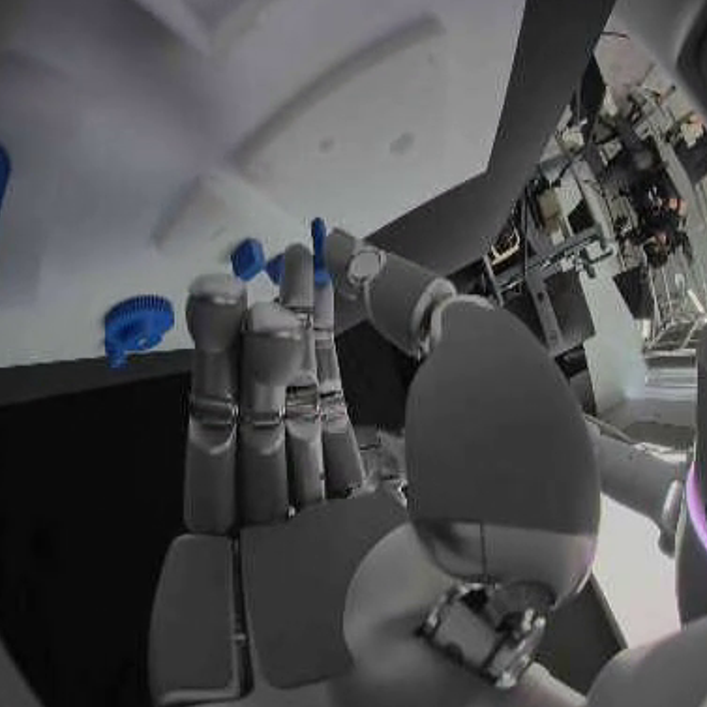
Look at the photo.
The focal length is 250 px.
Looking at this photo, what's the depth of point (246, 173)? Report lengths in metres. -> 0.115
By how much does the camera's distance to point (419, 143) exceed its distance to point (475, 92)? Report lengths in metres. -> 0.034
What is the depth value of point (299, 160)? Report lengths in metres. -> 0.121
